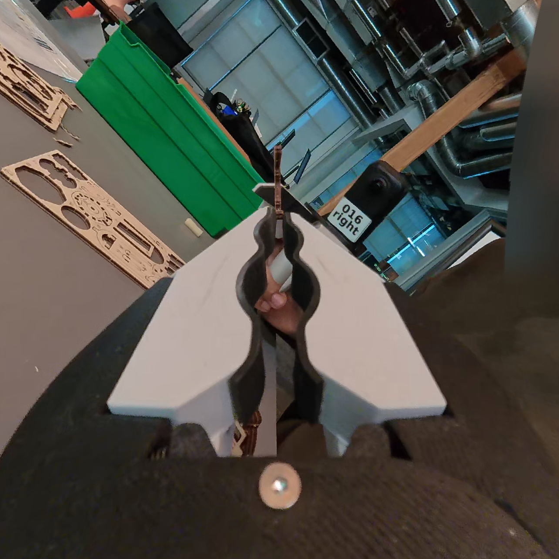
**What's the range from the camera to point (x=118, y=271)?**
roughly 25.1 centimetres

**What's the range from the camera to point (x=88, y=95)?**
roughly 43.9 centimetres

**What's the range from the camera to point (x=390, y=152)?**
roughly 275.0 centimetres

